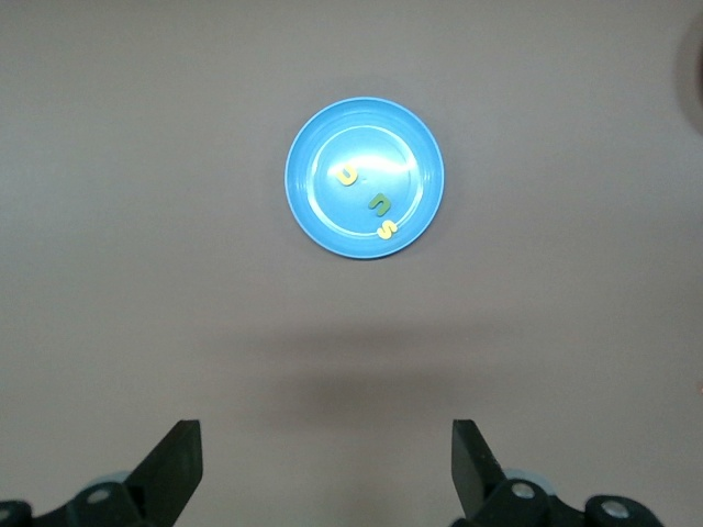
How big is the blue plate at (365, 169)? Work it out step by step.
Physical size ≈ 19.7 cm
Edge pixels: (308, 234), (421, 121)
Apparent size = sqrt((421 - 308)^2 + (234 - 121)^2) = 160 px
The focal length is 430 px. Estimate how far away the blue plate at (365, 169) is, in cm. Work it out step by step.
Distance from the camera = focal length * physical size / apparent size = 430 * 19.7 / 160 = 52.9 cm
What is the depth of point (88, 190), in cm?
56.8
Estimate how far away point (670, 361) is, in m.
0.557
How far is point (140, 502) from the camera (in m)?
0.111
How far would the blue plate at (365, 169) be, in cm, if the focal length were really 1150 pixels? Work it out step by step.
Distance from the camera = focal length * physical size / apparent size = 1150 * 19.7 / 160 = 141.6 cm
